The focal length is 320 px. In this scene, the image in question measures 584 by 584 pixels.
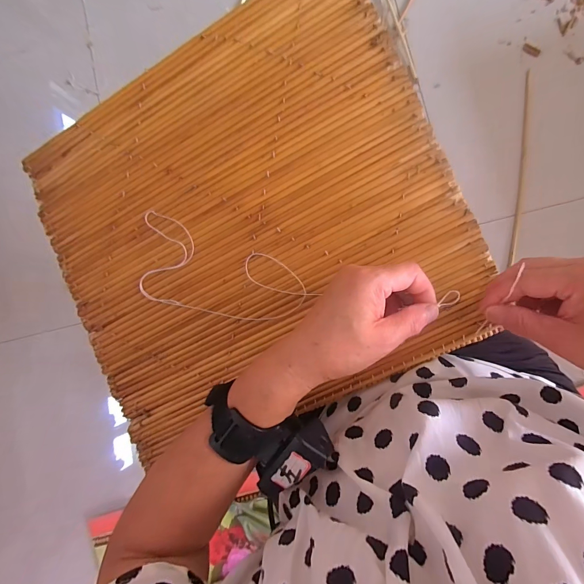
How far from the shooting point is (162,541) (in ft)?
0.871

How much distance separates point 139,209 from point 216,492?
0.955 ft

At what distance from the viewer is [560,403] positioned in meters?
0.261

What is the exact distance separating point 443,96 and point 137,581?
894mm

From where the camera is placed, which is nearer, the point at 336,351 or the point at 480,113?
the point at 336,351

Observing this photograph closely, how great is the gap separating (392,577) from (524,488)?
0.088 m

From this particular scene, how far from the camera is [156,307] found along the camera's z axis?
36.9 cm

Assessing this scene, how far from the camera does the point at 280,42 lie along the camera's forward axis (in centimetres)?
31.3

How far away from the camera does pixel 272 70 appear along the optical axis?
31.7 cm

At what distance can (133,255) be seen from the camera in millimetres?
374

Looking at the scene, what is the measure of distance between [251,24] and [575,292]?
37.6 centimetres

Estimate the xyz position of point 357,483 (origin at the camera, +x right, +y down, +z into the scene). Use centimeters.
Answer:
(5.0, 14.3, 24.3)

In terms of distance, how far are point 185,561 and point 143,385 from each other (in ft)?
0.568

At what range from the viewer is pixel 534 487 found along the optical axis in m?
0.171

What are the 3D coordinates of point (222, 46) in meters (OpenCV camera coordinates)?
(-0.069, -0.253, 0.328)

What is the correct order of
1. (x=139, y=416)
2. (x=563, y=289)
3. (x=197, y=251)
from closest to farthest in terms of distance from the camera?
(x=563, y=289) → (x=197, y=251) → (x=139, y=416)

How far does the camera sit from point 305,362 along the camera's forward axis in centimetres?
23.0

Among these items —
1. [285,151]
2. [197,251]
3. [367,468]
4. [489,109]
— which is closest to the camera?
[367,468]

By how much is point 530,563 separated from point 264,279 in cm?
27.7

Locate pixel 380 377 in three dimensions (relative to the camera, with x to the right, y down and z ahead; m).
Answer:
(0.090, 0.084, 0.318)

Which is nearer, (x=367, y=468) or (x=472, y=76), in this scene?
(x=367, y=468)

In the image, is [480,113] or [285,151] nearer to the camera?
[285,151]

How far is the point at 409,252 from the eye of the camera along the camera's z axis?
300 mm
